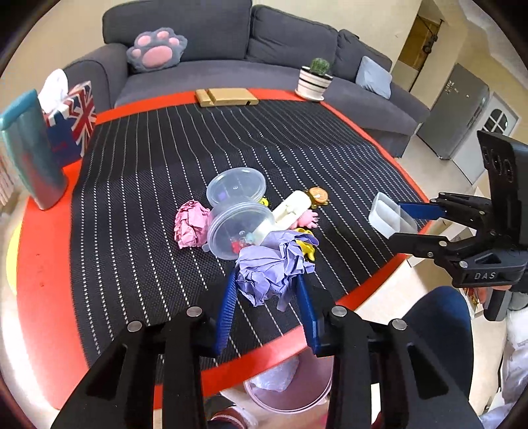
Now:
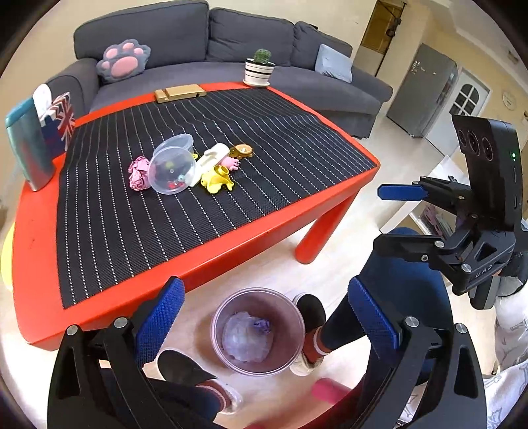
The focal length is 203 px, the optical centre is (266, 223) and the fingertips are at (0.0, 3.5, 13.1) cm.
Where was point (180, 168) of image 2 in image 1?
[247, 225]
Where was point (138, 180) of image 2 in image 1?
[191, 240]
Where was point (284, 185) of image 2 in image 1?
[362, 248]
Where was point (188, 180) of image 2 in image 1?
[258, 239]
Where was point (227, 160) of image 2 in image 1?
[306, 216]
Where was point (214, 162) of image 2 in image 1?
[292, 219]
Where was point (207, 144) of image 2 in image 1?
[274, 183]
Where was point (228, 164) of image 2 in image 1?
[307, 221]
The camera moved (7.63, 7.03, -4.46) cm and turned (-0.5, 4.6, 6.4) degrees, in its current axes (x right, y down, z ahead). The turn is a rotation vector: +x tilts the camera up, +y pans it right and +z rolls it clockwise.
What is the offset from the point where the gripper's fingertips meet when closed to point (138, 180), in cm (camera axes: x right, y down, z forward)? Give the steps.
Same point in image 1: (191, 240)
Lens distortion: too large to triangulate
Depth by eye ≈ 19.9 cm
Right of the camera ≈ -14.9 cm
Down from the camera ≈ -5.1 cm
Offset = (right, down, depth) − fingertips = (-14.9, -5.1, 19.9) − (0.0, 3.5, 13.1) = (-14.9, -8.6, 6.8) cm
Is that point where the fingertips would close? no
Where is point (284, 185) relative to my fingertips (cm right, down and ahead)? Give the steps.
Same point in image 1: (362, 248)
Lens distortion: too large to triangulate
Depth by eye ≈ 27.9 cm
Right of the camera = (x − centre x) × depth / focal length = (284 − 266) × 27.9 / 203 = 2.5 cm
Down from the camera = (y − centre y) × depth / focal length = (185 − 223) × 27.9 / 203 = -5.2 cm
Offset = (right, down, depth) − fingertips = (2.5, -5.2, 27.9) − (0.0, 3.5, 13.1) = (2.5, -8.7, 14.8) cm
Is that point where the fingertips would close? no
